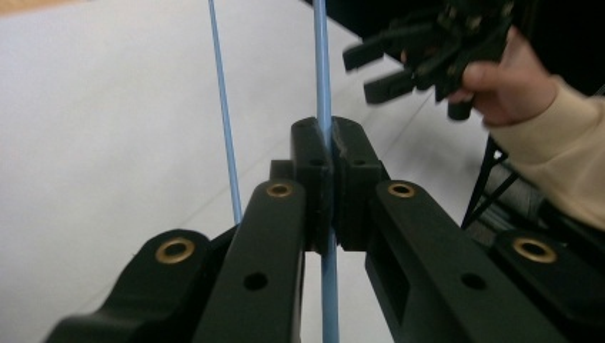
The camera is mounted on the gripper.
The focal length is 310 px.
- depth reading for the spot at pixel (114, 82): 30.2 cm
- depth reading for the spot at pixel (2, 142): 23.7 cm
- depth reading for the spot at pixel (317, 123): 11.8 cm
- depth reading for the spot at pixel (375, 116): 38.5 cm
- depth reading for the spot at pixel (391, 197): 7.6 cm
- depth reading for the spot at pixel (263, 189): 8.1 cm
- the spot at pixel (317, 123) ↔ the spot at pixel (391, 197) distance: 5.1 cm
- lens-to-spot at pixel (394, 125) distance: 38.6 cm
